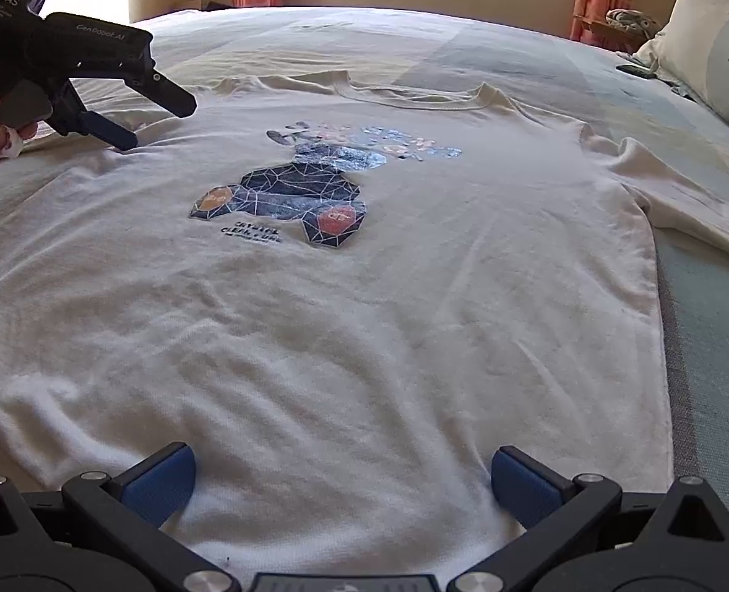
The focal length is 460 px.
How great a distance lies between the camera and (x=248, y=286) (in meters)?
0.204

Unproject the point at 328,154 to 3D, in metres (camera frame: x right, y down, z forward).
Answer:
(-0.025, -0.100, 0.314)

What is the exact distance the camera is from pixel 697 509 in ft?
0.212

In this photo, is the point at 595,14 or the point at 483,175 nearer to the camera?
the point at 483,175

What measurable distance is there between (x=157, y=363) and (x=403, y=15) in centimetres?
129.2

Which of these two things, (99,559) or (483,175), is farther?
(483,175)

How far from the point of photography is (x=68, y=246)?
22.7 cm

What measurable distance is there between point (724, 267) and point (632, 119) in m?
0.324

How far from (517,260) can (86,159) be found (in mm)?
330

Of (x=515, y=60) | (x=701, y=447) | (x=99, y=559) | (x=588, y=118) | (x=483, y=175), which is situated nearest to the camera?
(x=99, y=559)

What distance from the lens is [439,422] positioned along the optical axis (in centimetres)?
15.3

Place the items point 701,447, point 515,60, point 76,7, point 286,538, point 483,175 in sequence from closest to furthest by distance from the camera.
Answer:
point 286,538 < point 701,447 < point 483,175 < point 515,60 < point 76,7

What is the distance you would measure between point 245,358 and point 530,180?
0.739ft

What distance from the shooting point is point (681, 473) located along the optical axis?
0.452 ft

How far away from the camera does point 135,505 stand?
87 millimetres

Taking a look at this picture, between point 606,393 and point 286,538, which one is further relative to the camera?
point 606,393

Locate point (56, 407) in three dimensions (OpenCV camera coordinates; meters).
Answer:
(-0.120, 0.040, 0.146)

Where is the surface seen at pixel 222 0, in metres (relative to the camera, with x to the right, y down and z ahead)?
(-0.828, -1.825, 2.298)

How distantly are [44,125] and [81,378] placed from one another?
1.410 feet

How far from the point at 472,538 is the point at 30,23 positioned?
1.147 ft

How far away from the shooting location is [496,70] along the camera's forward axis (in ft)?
1.881

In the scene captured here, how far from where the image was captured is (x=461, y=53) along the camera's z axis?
64.7 centimetres

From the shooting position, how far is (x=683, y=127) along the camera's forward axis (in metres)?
0.507
